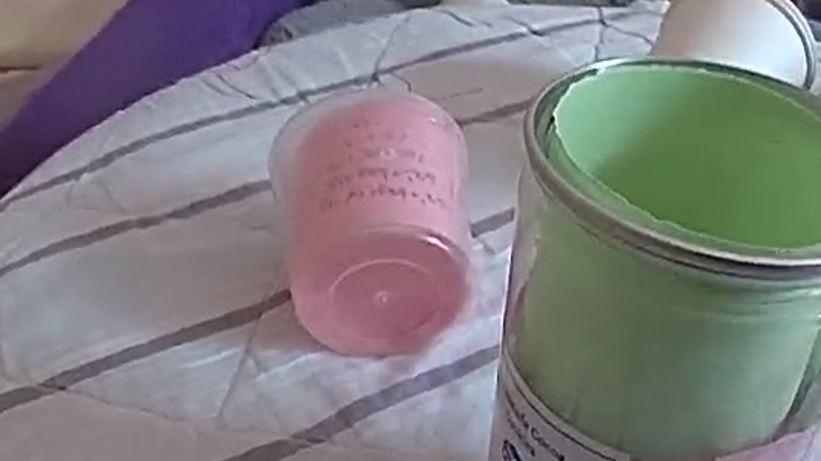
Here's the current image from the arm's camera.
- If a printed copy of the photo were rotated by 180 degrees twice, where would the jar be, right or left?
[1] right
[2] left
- [1] right
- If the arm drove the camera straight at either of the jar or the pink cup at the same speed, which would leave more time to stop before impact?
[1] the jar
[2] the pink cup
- [2] the pink cup
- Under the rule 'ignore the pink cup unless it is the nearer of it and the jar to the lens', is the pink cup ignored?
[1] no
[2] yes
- [2] yes
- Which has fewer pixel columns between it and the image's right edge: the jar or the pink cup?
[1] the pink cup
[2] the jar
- [2] the jar
